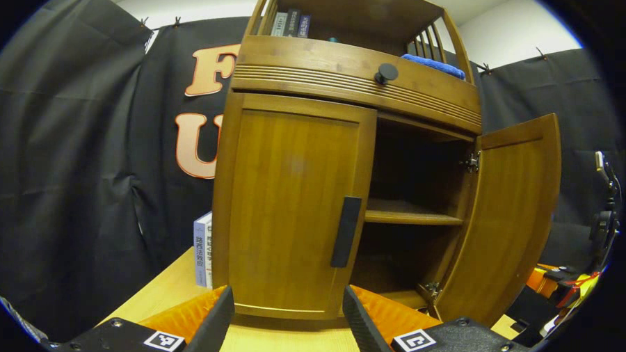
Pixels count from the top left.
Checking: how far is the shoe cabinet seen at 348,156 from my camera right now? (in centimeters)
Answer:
around 39.5 centimeters
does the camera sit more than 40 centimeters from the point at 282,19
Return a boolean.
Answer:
true
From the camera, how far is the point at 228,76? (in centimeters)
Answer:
around 87.4 centimeters
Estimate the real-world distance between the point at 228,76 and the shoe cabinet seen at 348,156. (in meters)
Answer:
around 0.809 meters
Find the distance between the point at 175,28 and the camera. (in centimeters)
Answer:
around 81.9 centimeters
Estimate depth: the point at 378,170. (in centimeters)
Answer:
around 75.4 centimeters
